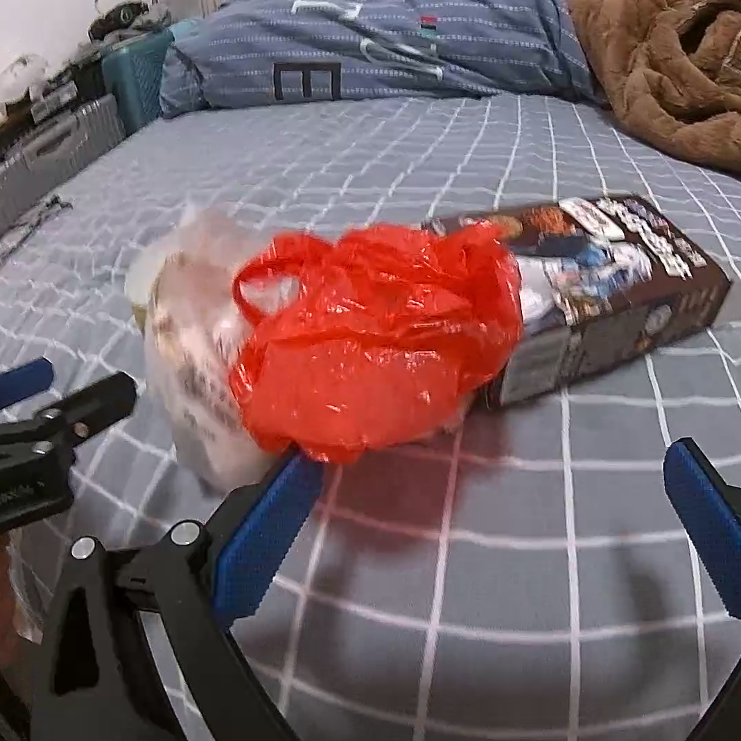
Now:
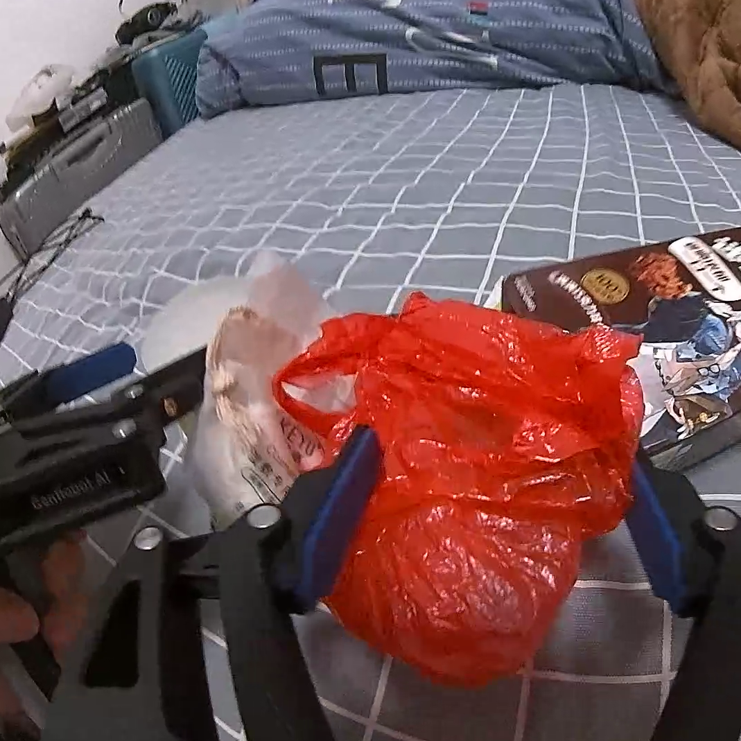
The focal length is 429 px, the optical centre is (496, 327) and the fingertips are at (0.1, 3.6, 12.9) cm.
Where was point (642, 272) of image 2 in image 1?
[534, 216]
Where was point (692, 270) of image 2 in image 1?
[576, 217]
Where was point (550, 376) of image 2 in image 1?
[447, 258]
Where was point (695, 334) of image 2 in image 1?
[578, 255]
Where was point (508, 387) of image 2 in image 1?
[414, 269]
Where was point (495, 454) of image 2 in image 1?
[395, 312]
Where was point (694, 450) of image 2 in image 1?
[585, 348]
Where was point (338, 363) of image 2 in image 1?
[285, 267]
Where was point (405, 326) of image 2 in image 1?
[344, 242]
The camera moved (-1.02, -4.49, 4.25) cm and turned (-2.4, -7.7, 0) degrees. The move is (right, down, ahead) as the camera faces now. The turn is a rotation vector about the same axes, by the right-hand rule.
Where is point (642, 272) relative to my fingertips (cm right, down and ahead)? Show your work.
Match in image 1: (534, 216)
Lens distortion: small
Corrected for the turn = (534, 216) rotated by (2.4, 7.7, 0) degrees = (594, 194)
Shift in y = 194 - 272 = -78 px
Pixels from centre = 194 - 327 = -133 px
Depth = (focal length * move down - pixels from centre * move ahead) / shift = (429 * (-4.49) - (-133) * 4.25) / (-78) = (-1926.21 - (-565.25)) / (-78) = -1360.96 / (-78) = 17.4 cm
Right of the camera ~ 6.2 cm
Down from the camera ~ -2.4 cm
From the fingertips = (right, down, depth) - fingertips = (6.2, -2.4, 17.4) - (0.1, 3.6, 12.9) = (6.1, -6.0, 4.5) cm
Between the fingers? no
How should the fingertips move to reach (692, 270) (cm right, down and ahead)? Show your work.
Match in image 1: (576, 217)
Lens distortion: large, but it has little effect on this depth
Corrected for the turn = (576, 217) rotated by (2.4, 7.7, 0) degrees = (639, 193)
Shift in y = 193 - 270 = -77 px
Pixels from centre = 193 - 327 = -134 px
Depth = (focal length * move down - pixels from centre * move ahead) / shift = (429 * (-4.49) - (-134) * 4.25) / (-77) = (-1926.21 - (-569.5)) / (-77) = -1356.71 / (-77) = 17.6 cm
Right of the camera ~ 8.8 cm
Down from the camera ~ -2.6 cm
From the fingertips = (right, down, depth) - fingertips = (8.8, -2.6, 17.6) - (0.1, 3.6, 12.9) = (8.7, -6.2, 4.7) cm
Between the fingers? no
